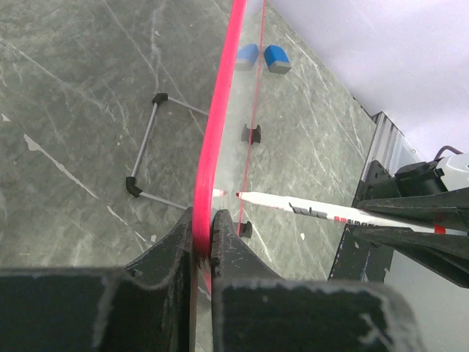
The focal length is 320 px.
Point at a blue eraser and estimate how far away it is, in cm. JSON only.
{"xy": [277, 60], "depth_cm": 59.7}
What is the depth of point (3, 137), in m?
0.317
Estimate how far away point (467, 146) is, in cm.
75.5
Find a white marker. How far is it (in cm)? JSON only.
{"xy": [341, 214], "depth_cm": 19.6}
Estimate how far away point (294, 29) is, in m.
0.776
